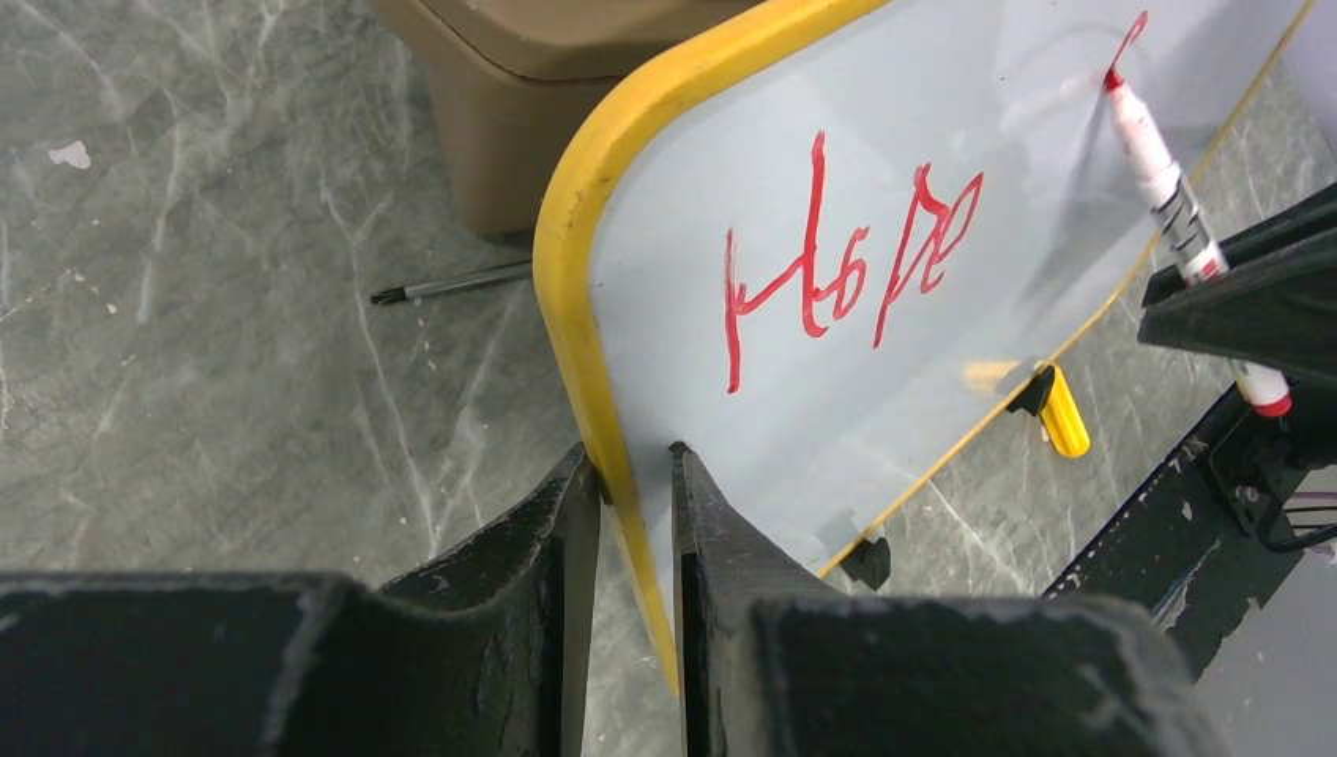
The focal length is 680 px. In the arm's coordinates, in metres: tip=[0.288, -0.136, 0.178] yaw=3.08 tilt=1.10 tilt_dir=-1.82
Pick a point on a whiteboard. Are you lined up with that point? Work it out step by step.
Whiteboard: pixel (931, 117)
Spot straight below the gripper: (527, 485)
Gap right in the image ≈ 0.042 m
Gap up in the image ≈ 0.064 m
Image right, in the arm's axes = (cos(yaw), sin(yaw)) = (cos(3.08), sin(3.08)) = (-0.998, 0.062)
Image up, in the arm's axes = (-sin(yaw), cos(yaw)) = (-0.062, -0.998)
Move = gap right · image right + gap up · image up = 0.042 · (-0.998, 0.062) + 0.064 · (-0.062, -0.998) = (-0.046, -0.061) m
Goal = tip + move = (0.288, -0.136) + (-0.046, -0.061) = (0.242, -0.197) m
Length of the move = √((-0.046)² + (-0.061)²) = 0.076 m
Lined up (within 0.02 m)? 0.076 ≥ 0.02, so no
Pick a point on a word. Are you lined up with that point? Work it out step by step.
Word: pixel (740, 306)
Spot straight below the gripper: (527, 485)
Gap right in the image ≈ 0.008 m
Gap up in the image ≈ 0.026 m
Image right, in the arm's axes = (cos(yaw), sin(yaw)) = (cos(3.08), sin(3.08)) = (-0.998, 0.062)
Image up, in the arm's axes = (-sin(yaw), cos(yaw)) = (-0.062, -0.998)
Move = gap right · image right + gap up · image up = 0.008 · (-0.998, 0.062) + 0.026 · (-0.062, -0.998) = (-0.010, -0.025) m
Goal = tip + move = (0.288, -0.136) + (-0.010, -0.025) = (0.278, -0.161) m
Length of the move = √((-0.010)² + (-0.025)²) = 0.027 m
Lined up (within 0.02 m)? 0.027 ≥ 0.02, so no
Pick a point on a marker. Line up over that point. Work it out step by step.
Marker: pixel (1200, 261)
Spot straight below the gripper: (527, 485)
Gap right in the image ≈ 0.164 m
Gap up in the image ≈ 0.061 m
Image right, in the arm's axes = (cos(yaw), sin(yaw)) = (cos(3.08), sin(3.08)) = (-0.998, 0.062)
Image up, in the arm's axes = (-sin(yaw), cos(yaw)) = (-0.062, -0.998)
Move = gap right · image right + gap up · image up = 0.164 · (-0.998, 0.062) + 0.061 · (-0.062, -0.998) = (-0.167, -0.051) m
Goal = tip + move = (0.288, -0.136) + (-0.167, -0.051) = (0.121, -0.187) m
Length of the move = √((-0.167)² + (-0.051)²) = 0.175 m
Lined up already (within 0.02 m)? 0.175 ≥ 0.02, so no
